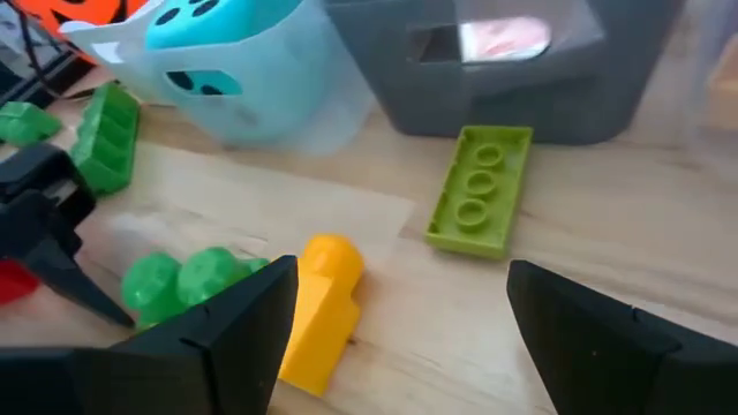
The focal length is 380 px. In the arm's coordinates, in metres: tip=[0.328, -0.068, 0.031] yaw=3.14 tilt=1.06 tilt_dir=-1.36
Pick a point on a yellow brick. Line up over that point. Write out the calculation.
Yellow brick: pixel (321, 310)
Spot straight below the gripper: (443, 331)
Offset right in the picture ~ -0.038 m
Offset up in the picture ~ 0.003 m
Picture right, in the arm's axes = (cos(yaw), sin(yaw)) = (cos(3.14), sin(3.14)) = (-1.000, 0.002)
Picture up, in the arm's axes = (-sin(yaw), cos(yaw)) = (-0.002, -1.000)
Move = offset right * picture right + offset up * picture up = -0.038 * (-1.000, 0.002) + 0.003 * (-0.002, -1.000) = (0.038, -0.003) m
Goal = tip + move = (0.328, -0.068) + (0.038, -0.003) = (0.366, -0.071) m
Distance to move = sqrt(0.038**2 + (-0.003)**2) = 0.038 m
Lined up already (within 0.02 m)? 0.038 >= 0.02, so no
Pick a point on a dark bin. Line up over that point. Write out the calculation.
Dark bin: pixel (506, 75)
Spot straight below the gripper: (443, 331)
Offset right in the picture ~ 0.046 m
Offset up in the picture ~ 0.086 m
Picture right, in the arm's axes = (cos(yaw), sin(yaw)) = (cos(3.14), sin(3.14)) = (-1.000, 0.002)
Picture up, in the arm's axes = (-sin(yaw), cos(yaw)) = (-0.002, -1.000)
Move = offset right * picture right + offset up * picture up = 0.046 * (-1.000, 0.002) + 0.086 * (-0.002, -1.000) = (-0.046, -0.086) m
Goal = tip + move = (0.328, -0.068) + (-0.046, -0.086) = (0.282, -0.154) m
Distance to move = sqrt((-0.046)**2 + (-0.086)**2) = 0.098 m
Lined up already (within 0.02 m)? 0.098 >= 0.02, so no
